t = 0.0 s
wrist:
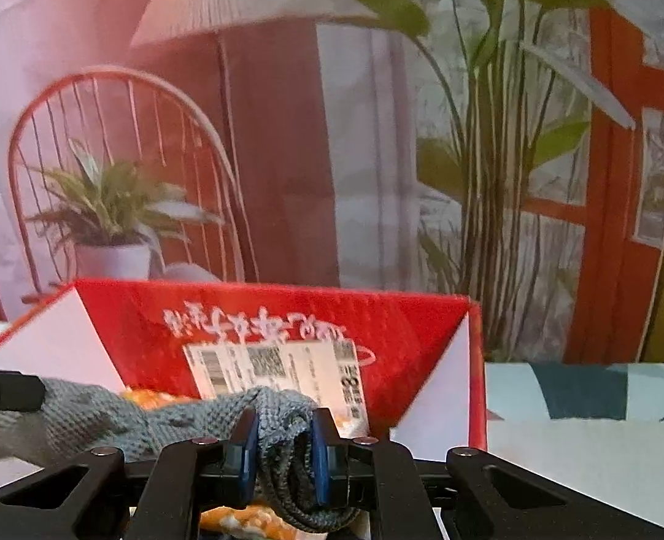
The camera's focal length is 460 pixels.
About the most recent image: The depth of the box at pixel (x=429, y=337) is 0.27 meters.
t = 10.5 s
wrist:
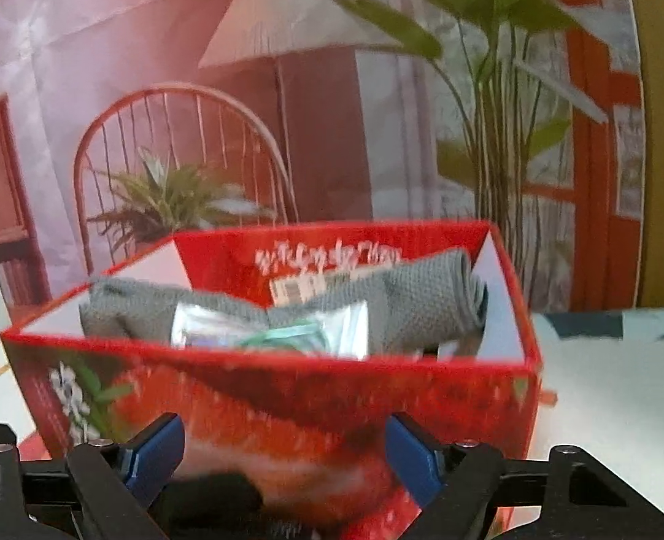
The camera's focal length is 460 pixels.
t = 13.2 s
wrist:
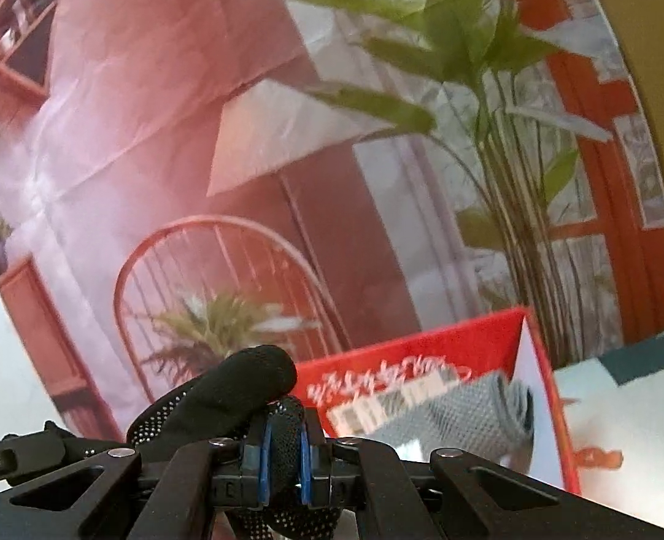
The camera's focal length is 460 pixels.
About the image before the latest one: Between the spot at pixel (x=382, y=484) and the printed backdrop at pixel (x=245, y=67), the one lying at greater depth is the printed backdrop at pixel (x=245, y=67).
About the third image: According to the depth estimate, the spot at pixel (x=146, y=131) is 0.65 meters from the camera.
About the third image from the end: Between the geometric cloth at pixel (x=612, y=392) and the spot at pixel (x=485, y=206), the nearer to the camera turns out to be the geometric cloth at pixel (x=612, y=392).
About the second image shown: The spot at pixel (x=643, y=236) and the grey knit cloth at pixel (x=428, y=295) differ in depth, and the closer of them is the grey knit cloth at pixel (x=428, y=295).
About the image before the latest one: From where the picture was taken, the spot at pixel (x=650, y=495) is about 0.21 meters away.
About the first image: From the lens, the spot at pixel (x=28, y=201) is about 0.60 meters away.
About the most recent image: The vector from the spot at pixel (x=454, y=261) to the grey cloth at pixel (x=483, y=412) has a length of 0.37 meters.
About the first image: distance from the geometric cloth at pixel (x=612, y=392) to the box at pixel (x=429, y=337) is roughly 0.23 meters
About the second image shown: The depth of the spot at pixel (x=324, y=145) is 0.61 meters.
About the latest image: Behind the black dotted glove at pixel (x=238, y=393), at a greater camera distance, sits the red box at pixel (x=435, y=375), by 0.25 meters.
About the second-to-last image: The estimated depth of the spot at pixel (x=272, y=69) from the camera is 0.59 meters.
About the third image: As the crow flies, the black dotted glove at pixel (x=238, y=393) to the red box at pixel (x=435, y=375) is 0.28 meters.
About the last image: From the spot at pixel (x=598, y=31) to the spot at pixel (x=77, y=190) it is 0.85 meters.
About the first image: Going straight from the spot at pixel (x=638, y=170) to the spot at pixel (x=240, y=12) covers 0.45 meters.
